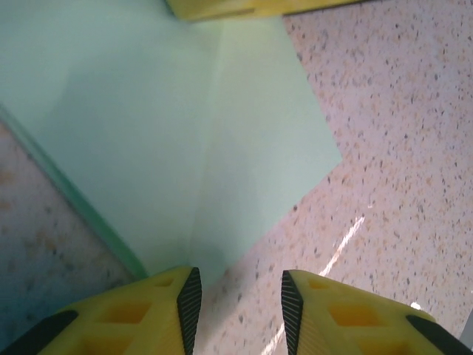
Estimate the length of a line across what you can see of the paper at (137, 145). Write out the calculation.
Real span ~ 11.1 cm
Endpoints: (25, 145), (335, 145)
Span in pixels = 335 - 25 = 310 px
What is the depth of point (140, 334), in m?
0.055
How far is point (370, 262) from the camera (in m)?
0.142
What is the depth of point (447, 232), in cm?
18.0
